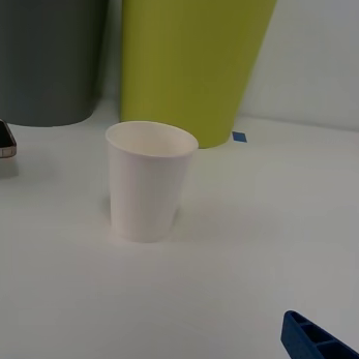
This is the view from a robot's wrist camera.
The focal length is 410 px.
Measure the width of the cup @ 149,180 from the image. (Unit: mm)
Roughly 58 millimetres.
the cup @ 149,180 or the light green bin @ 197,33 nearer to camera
The cup.
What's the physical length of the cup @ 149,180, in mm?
I'd say 99 millimetres.
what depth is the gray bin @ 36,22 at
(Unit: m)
It's 0.459 metres away.
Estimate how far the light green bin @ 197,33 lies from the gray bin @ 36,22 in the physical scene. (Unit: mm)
Best guess: 182 millimetres.
